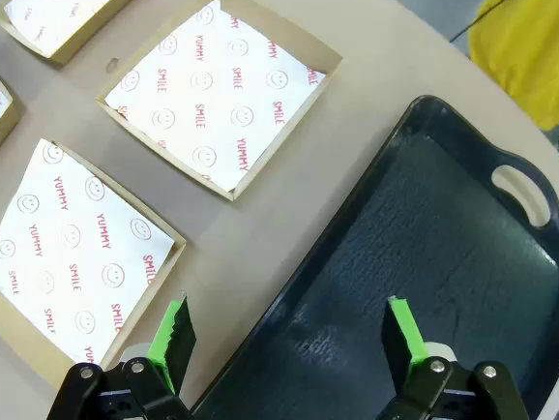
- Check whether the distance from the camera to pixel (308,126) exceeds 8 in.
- Yes
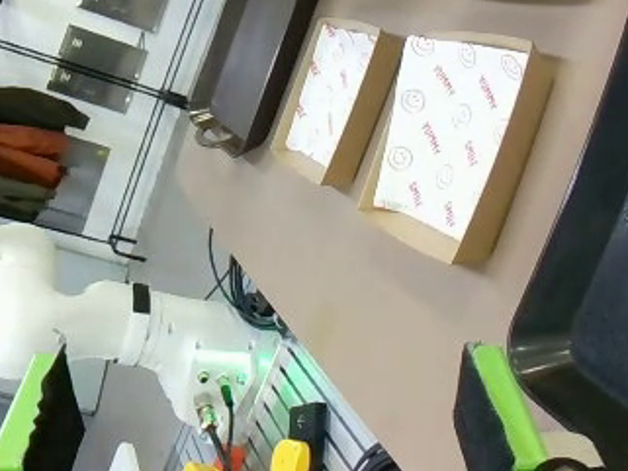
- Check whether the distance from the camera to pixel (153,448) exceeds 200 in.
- No
